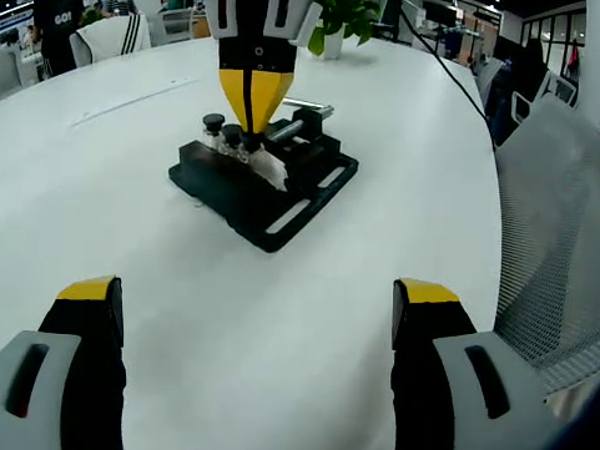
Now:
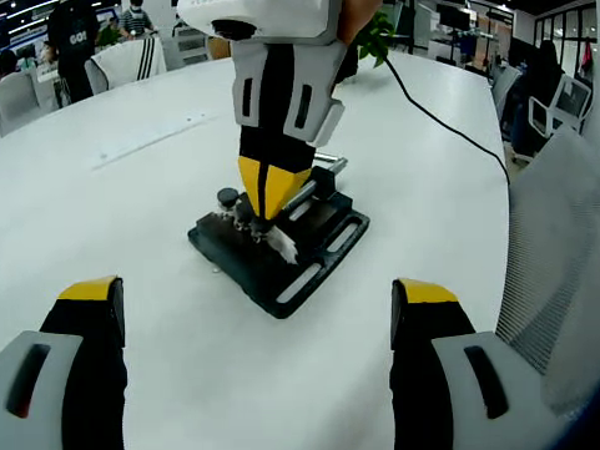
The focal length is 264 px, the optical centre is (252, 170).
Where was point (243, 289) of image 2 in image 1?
[229, 223]
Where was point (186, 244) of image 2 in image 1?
[167, 182]
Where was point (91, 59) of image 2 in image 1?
[76, 32]
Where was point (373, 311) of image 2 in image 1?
[371, 246]
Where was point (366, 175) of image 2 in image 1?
[353, 127]
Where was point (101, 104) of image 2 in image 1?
[85, 73]
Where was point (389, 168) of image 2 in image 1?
[375, 126]
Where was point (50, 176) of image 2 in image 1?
[30, 135]
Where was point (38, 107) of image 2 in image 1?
[20, 86]
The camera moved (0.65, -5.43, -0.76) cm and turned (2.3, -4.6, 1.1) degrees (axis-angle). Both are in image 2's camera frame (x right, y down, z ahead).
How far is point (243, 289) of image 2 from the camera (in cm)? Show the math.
In image 1: (229, 223)
Lens distortion: too large to triangulate
Depth ≈ 21.2 cm
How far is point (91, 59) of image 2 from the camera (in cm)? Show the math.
In image 1: (76, 32)
Lens distortion: too large to triangulate
Depth ≈ 88.4 cm
